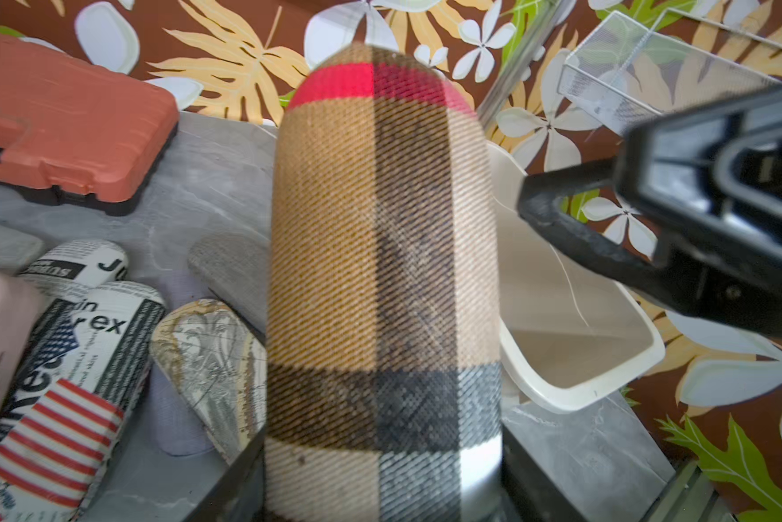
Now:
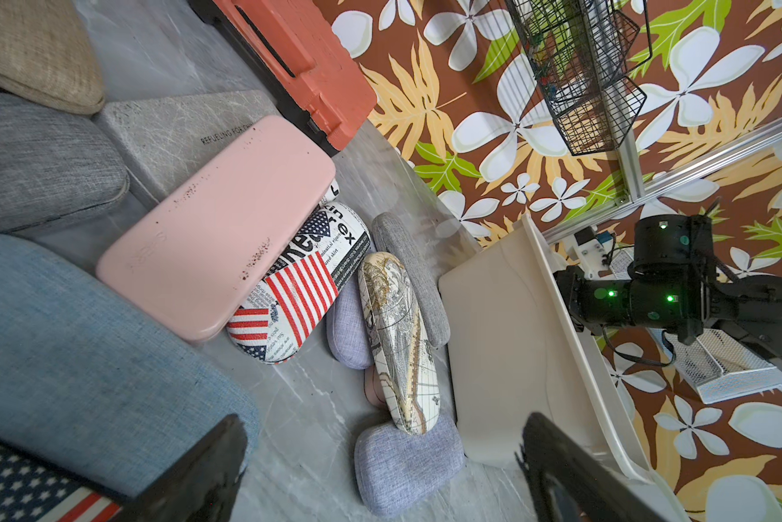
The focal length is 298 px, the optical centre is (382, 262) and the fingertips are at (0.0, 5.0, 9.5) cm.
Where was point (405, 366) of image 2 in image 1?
[234, 438]
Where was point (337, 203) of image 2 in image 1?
[96, 289]
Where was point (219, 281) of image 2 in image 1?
out of view
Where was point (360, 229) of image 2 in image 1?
[134, 302]
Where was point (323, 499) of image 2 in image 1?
out of view
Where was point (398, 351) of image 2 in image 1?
[219, 425]
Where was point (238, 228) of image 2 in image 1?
out of view
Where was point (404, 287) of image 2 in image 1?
[213, 337]
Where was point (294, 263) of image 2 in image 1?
[23, 417]
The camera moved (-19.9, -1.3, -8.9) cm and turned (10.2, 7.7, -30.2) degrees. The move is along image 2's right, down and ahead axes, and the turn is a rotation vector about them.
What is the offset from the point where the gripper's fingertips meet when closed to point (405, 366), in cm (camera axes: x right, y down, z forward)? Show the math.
Match in image 1: (234, 438)
Lens distortion: small
With the camera's turn undone = (234, 438) rotated by (-10.2, -7.7, 30.2) degrees = (58, 402)
Parallax in x = 58 − 405 = -347 px
Pixels from centre = 58 − 382 = -324 px
Depth = (focal length × move right − pixels from centre × move ahead) / parallax = (298 × (-19.9) − (-324) × (-8.9)) / (-347) = (-5930.2 − 2883.6) / (-347) = -8813.8 / (-347) = 25.4 cm
Right of the camera ≈ 1.9 cm
Down from the camera ≈ 8.3 cm
Offset = (right, down, depth) − fingertips = (1.9, 8.3, 25.4) − (0.0, 5.0, 9.5) = (1.9, 3.3, 15.9) cm
Between the fingers? no
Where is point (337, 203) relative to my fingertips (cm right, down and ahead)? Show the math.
Match in image 1: (96, 289)
Lens distortion: small
With the camera's turn undone = (96, 289) rotated by (-10.2, -7.7, 30.2) degrees = (30, 167)
Parallax in x = 30 − 337 = -307 px
Pixels from centre = 30 − 382 = -352 px
Depth = (focal length × move right − pixels from centre × move ahead) / parallax = (298 × (-19.9) − (-352) × (-8.9)) / (-307) = (-5930.2 − 3132.8) / (-307) = -9063 / (-307) = 29.5 cm
Right of the camera ≈ -4.5 cm
Down from the camera ≈ -5.5 cm
Offset = (right, down, depth) − fingertips = (-4.5, -5.5, 29.5) − (0.0, 5.0, 9.5) = (-4.5, -10.5, 20.0) cm
Between the fingers? no
